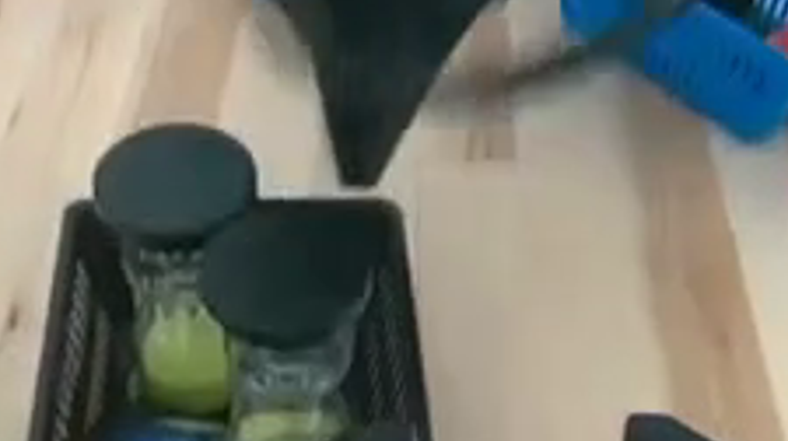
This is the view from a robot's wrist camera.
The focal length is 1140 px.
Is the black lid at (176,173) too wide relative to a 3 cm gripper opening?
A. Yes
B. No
A
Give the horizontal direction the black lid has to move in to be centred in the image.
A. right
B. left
A
